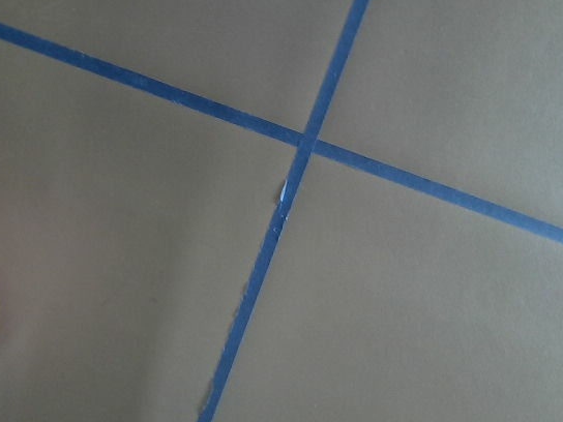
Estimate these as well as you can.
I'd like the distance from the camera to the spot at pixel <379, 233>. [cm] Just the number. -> 34
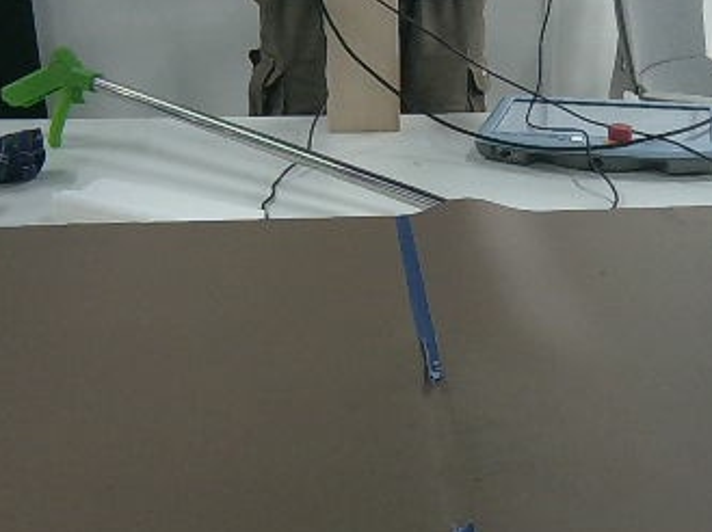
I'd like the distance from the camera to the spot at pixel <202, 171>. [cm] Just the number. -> 118
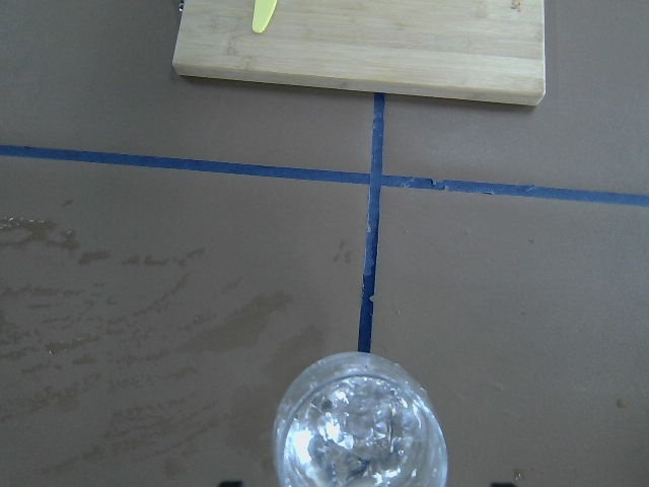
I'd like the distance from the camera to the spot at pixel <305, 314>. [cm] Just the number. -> 38
